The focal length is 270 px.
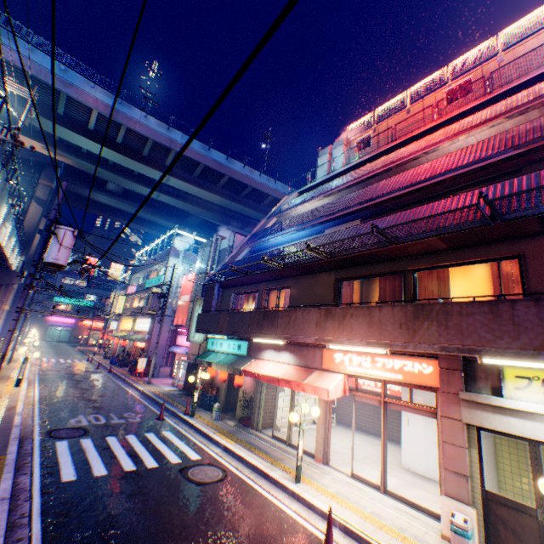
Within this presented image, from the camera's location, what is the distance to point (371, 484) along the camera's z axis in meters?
8.52

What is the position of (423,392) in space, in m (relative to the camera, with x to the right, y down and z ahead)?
(5.85, 4.64, 10.48)

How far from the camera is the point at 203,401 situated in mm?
16078

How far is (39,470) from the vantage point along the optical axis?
7.61 metres

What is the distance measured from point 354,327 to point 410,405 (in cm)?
281

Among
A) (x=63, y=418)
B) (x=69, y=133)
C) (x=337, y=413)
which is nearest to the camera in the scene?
(x=63, y=418)

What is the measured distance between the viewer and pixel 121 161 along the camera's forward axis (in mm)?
32344

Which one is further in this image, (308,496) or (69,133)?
(69,133)

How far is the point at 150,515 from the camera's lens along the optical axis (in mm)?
6273

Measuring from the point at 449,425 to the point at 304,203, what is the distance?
48.3 ft

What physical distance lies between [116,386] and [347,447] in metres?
17.0

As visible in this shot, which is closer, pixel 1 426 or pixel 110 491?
pixel 110 491

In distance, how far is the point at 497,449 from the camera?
8289 mm

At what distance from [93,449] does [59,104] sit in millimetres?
32856

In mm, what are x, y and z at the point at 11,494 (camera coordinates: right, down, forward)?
(-5852, 4993, 6109)

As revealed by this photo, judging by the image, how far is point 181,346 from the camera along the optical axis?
26062 millimetres

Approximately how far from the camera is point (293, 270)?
12383 mm

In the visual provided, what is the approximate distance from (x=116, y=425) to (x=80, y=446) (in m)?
2.61

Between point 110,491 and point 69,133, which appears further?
point 69,133

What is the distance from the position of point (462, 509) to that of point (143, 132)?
119 feet

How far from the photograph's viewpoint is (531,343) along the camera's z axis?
544cm

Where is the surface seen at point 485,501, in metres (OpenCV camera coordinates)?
(4.83, 5.17, 6.14)

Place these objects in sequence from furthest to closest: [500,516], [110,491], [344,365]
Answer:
[344,365], [110,491], [500,516]
